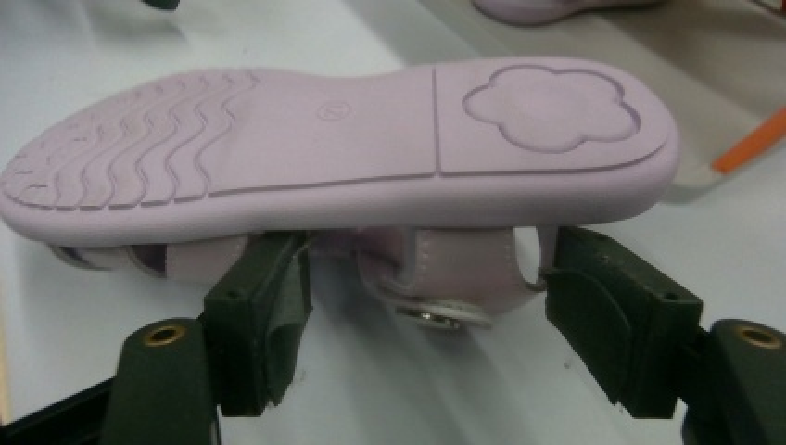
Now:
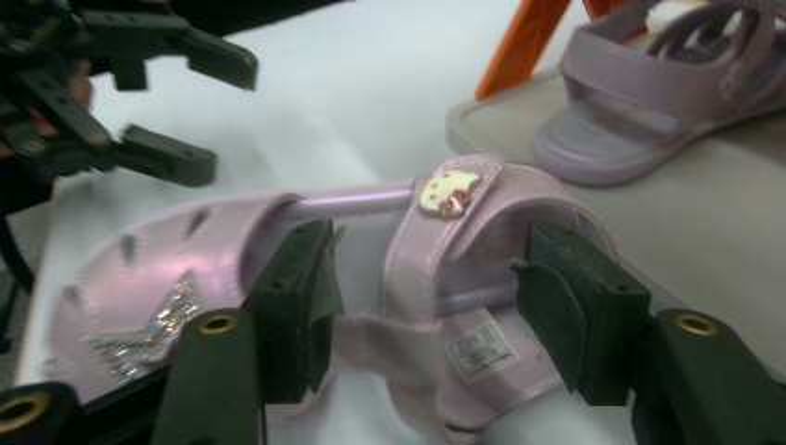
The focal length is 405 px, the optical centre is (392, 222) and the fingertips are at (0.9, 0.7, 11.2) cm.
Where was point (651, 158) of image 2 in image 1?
[554, 8]
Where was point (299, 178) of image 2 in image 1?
out of view
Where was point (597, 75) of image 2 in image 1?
out of view
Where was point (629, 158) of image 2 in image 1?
[540, 2]
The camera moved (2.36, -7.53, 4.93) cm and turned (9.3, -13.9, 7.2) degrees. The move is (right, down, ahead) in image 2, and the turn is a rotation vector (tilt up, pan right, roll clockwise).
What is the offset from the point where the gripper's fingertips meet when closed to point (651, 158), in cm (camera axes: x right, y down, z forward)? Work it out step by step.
Match in image 1: (554, 8)
Lens distortion: small
Corrected for the turn = (554, 8) rotated by (-9.3, 13.9, -7.2) degrees = (637, 40)
Disparity in y = 40 − 158 = -118 px
Pixels from centre = 40 − 222 = -182 px
Depth = (focal length × move down − pixels from centre × move ahead) / disparity = (405 × (-7.53) − (-182) × 4.93) / (-118) = (-3049.65 − (-897.26)) / (-118) = -2152.39 / (-118) = 18.2 cm
Right of the camera ≈ 11.8 cm
Down from the camera ≈ -2.9 cm
From the fingertips = (right, down, depth) − fingertips = (11.8, -2.9, 18.2) − (0.9, 0.7, 11.2) = (10.9, -3.6, 7.0) cm
Between the fingers? no
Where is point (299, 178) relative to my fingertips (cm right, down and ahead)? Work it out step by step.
Match in image 1: out of view, so can't triangulate
Depth ≈ 24.4 cm
Right of the camera = (x − centre x) × depth / focal length = (299 − 392) × 24.4 / 405 = -5.6 cm
Down from the camera = (y − centre y) × depth / focal length = (178 − 222) × 24.4 / 405 = -2.7 cm
From the fingertips = (right, down, depth) − fingertips = (-5.6, -2.7, 24.4) − (0.9, 0.7, 11.2) = (-6.5, -3.4, 13.2) cm
Between the fingers? no
